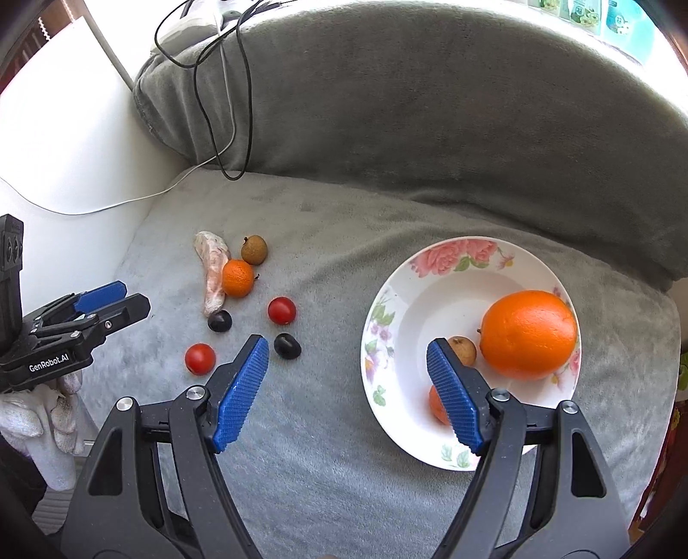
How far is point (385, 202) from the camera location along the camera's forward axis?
0.862 feet

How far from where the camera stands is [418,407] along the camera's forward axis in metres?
0.17

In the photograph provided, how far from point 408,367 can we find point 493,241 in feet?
0.40

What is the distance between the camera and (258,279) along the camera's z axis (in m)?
0.26

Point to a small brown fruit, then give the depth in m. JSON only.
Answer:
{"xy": [465, 347], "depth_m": 0.168}

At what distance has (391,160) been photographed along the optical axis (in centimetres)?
25.5

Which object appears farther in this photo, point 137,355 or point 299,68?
point 137,355

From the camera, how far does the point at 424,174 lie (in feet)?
0.82

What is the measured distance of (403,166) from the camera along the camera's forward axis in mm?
254

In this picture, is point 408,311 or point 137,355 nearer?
point 408,311

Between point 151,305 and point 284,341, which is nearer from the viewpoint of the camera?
point 284,341

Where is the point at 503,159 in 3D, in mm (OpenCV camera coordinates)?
(138, -98, 187)

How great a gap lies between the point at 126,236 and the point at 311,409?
0.41m

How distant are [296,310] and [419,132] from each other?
0.19 metres

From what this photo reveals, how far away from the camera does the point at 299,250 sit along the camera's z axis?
26.1cm

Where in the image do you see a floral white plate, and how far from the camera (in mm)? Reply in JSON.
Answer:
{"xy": [412, 301], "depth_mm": 200}

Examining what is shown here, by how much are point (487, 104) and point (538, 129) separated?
45 mm

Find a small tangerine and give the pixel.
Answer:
[438,404]

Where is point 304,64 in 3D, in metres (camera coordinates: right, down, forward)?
(-0.035, -0.177, 0.174)

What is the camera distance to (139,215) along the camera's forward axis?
348mm
